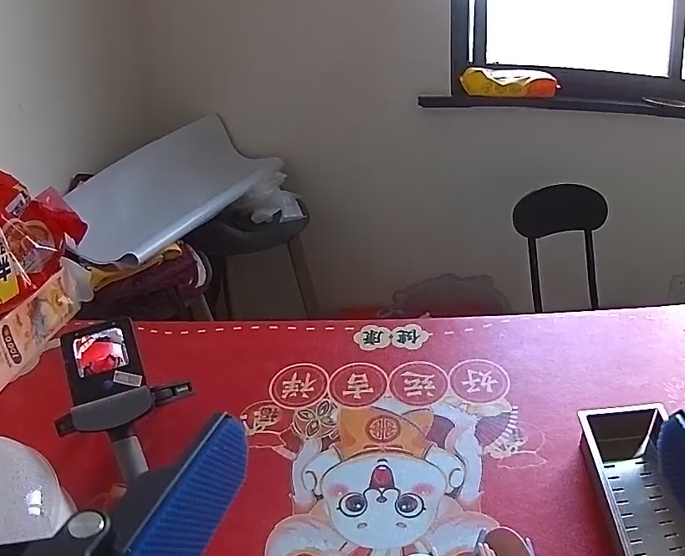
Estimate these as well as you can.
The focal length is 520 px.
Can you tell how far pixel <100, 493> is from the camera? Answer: around 48.8 cm
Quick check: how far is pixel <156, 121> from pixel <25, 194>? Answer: around 67.4 cm
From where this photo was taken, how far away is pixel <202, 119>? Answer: around 131.5 cm
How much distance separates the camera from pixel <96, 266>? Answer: around 87.7 cm
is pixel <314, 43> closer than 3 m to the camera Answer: yes
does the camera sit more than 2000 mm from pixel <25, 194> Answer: no
